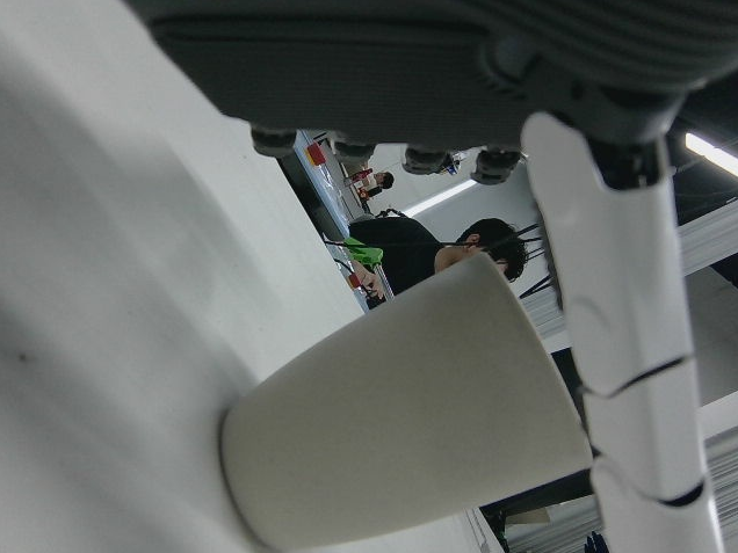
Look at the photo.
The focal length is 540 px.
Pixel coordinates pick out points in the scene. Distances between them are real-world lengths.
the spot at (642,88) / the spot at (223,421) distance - 16.9 centimetres
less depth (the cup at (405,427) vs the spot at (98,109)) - the cup at (405,427)
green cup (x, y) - green cup not visible
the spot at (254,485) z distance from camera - 16.7 centimetres
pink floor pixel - not in this picture
